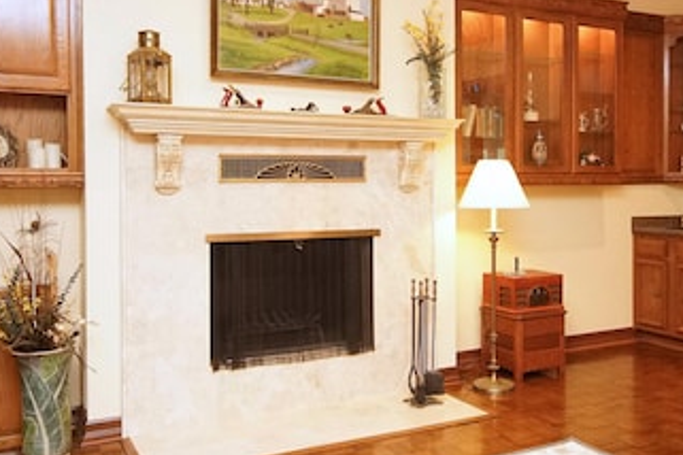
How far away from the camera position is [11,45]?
3.55 m

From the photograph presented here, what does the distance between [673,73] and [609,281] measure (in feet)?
5.87

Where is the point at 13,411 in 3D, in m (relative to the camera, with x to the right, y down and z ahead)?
(-1.57, 0.88, 3.65)

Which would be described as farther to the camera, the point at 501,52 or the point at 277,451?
the point at 501,52

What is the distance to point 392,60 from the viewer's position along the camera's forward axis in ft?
13.9

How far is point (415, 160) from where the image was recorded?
424 cm

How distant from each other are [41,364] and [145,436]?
650 mm

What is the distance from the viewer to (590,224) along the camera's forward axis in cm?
544

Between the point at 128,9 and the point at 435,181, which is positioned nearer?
the point at 128,9

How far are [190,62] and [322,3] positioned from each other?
2.72 feet

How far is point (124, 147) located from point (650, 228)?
4.03 meters

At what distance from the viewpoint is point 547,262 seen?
5.28 m

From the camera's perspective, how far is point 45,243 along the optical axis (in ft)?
12.7

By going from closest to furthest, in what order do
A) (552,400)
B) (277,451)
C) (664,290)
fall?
(277,451) < (552,400) < (664,290)

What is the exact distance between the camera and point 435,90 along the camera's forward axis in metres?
4.26

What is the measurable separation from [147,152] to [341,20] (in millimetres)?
1325

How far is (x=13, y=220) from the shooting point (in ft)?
12.5

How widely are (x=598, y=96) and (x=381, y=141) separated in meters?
1.98

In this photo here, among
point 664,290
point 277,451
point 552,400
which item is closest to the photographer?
point 277,451

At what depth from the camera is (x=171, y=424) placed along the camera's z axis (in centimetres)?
377

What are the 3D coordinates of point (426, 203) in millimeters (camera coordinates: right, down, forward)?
(539, -156, 4379)

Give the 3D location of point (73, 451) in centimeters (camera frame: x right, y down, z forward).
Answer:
(-127, 107, 359)

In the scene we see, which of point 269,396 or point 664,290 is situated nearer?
point 269,396
